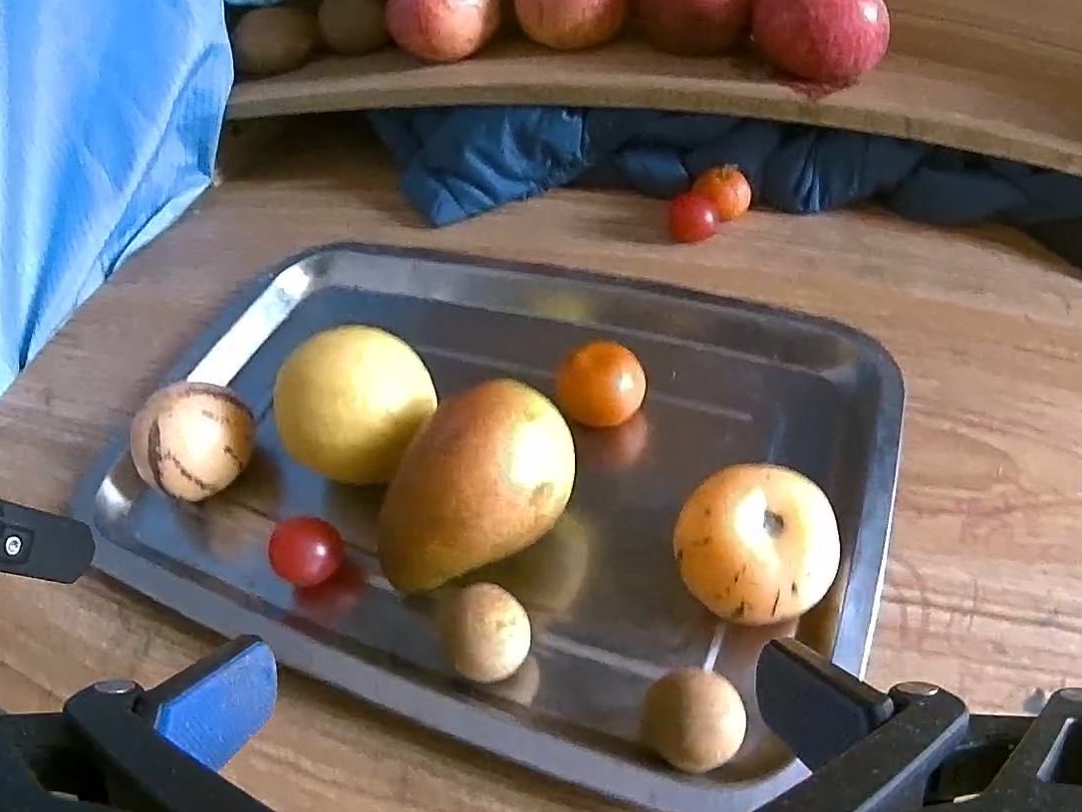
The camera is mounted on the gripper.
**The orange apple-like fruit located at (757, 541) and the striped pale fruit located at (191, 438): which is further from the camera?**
Of the orange apple-like fruit located at (757, 541) and the striped pale fruit located at (191, 438), the more remote from the camera is the striped pale fruit.

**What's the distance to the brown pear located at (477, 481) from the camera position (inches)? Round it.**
The distance from the camera to the brown pear located at (477, 481) is 8 in.

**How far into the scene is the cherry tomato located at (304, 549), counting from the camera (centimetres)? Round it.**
The cherry tomato located at (304, 549) is at a depth of 24 cm.

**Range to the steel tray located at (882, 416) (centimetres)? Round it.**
The camera sees the steel tray located at (882, 416) at a depth of 24 cm.

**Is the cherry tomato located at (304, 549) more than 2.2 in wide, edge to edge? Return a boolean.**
False

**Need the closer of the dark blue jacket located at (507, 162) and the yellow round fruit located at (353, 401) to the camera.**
Comparing how far the dark blue jacket located at (507, 162) and the yellow round fruit located at (353, 401) are from the camera, the nearer is the yellow round fruit.

